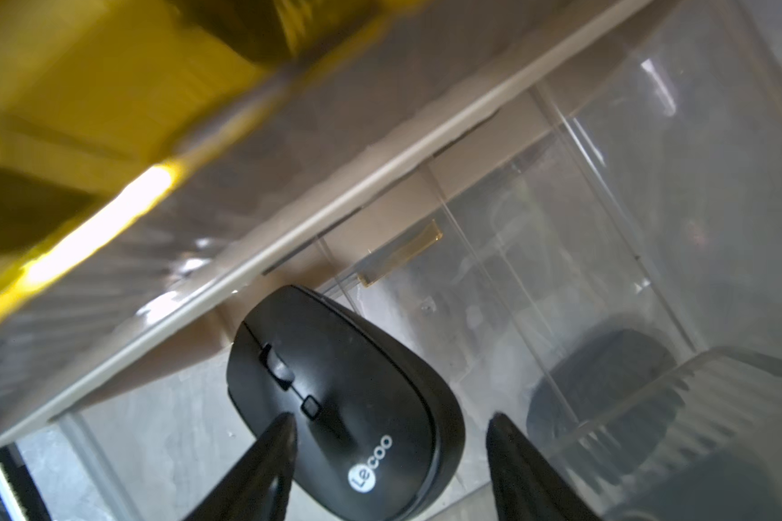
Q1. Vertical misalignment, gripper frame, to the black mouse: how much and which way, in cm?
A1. Up: 0.2 centimetres

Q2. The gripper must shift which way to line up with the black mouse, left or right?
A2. Left

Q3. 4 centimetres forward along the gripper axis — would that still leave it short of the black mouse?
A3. No

